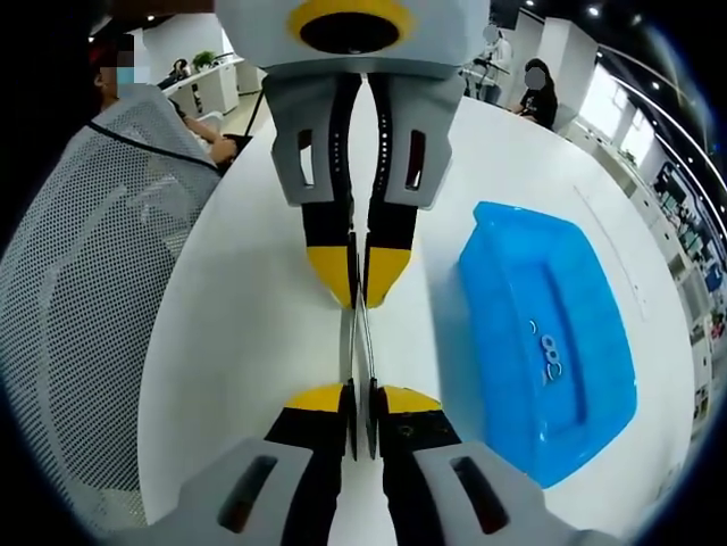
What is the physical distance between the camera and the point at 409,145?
8.8cm

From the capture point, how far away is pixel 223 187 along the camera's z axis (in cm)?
21.0

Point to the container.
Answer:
(569,387)

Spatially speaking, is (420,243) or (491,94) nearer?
(420,243)

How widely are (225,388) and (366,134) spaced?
0.323m

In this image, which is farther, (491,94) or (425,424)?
(491,94)

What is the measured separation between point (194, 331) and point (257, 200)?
0.129 meters

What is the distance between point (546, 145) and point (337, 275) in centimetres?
67.9

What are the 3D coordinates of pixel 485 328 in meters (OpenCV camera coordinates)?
(0.072, 0.030, 0.130)

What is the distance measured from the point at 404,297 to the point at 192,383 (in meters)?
0.151

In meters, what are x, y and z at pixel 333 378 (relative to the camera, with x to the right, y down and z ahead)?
(-0.018, 0.056, 0.125)

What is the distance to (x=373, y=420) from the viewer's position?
0.370ft

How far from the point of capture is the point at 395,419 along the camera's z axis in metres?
0.074

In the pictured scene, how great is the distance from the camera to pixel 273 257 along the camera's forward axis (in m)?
0.166

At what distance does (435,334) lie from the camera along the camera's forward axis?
144 millimetres

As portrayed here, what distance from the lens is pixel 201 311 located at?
0.137m

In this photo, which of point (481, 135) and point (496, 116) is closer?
point (481, 135)

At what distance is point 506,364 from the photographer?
104mm
